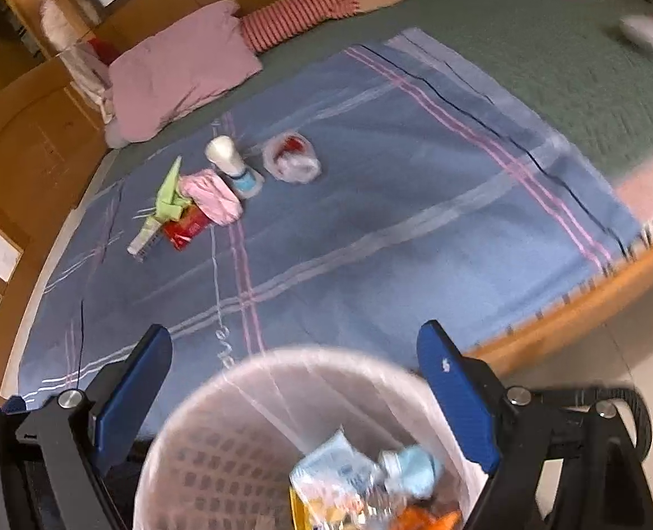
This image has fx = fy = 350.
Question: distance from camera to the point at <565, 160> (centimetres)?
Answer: 30.9 cm

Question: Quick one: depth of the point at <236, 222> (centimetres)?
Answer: 47.7 cm

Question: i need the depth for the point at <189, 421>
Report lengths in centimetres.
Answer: 25.3 cm

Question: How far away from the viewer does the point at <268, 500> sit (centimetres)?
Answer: 31.7 cm

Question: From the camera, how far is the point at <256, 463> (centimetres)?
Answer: 30.1 cm

